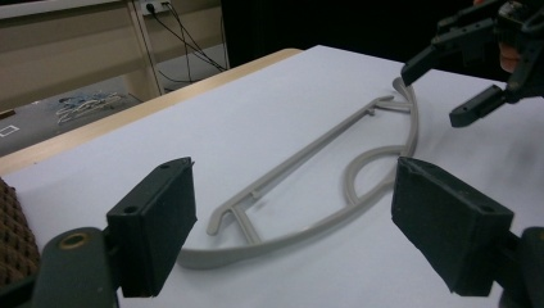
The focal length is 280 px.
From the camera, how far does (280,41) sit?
4.574ft

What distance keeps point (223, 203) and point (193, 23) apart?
1.671m

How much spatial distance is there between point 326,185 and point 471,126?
234 mm

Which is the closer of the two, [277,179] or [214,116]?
[277,179]

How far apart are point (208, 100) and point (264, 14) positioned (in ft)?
3.458

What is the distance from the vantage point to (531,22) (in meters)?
0.228

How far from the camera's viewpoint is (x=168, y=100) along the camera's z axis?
1.697 feet

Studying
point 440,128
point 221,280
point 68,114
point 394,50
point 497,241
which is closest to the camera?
point 497,241

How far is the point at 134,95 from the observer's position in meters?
1.997

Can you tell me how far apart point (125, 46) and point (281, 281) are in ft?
5.407

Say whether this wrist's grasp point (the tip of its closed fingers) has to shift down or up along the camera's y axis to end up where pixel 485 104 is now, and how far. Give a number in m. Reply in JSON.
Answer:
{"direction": "up", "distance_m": 0.048}

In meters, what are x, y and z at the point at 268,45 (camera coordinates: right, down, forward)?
(-0.018, -0.563, 1.442)

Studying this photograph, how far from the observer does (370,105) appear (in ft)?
1.356

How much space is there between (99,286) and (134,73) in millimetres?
2032

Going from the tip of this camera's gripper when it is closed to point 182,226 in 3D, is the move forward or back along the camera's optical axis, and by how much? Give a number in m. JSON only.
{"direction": "back", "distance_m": 0.027}

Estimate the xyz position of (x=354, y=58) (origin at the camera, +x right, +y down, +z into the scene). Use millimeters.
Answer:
(177, -206, 597)

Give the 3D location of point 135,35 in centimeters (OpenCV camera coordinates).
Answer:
(-73.9, -64.2, 149.2)

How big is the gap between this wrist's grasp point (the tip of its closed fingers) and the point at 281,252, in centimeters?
14.4

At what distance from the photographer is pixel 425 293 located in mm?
203

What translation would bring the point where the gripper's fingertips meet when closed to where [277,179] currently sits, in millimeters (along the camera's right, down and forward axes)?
(-4, 20, 195)

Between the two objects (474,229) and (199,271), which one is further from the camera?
(199,271)

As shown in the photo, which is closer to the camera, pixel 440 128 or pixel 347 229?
pixel 347 229

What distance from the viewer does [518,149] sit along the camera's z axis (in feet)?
1.078

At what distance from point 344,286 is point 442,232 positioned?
0.512 ft

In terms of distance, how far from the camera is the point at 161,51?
162.2 centimetres

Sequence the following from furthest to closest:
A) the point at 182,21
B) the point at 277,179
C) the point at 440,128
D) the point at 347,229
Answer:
the point at 182,21, the point at 440,128, the point at 277,179, the point at 347,229

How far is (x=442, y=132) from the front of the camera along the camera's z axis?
1.195 feet
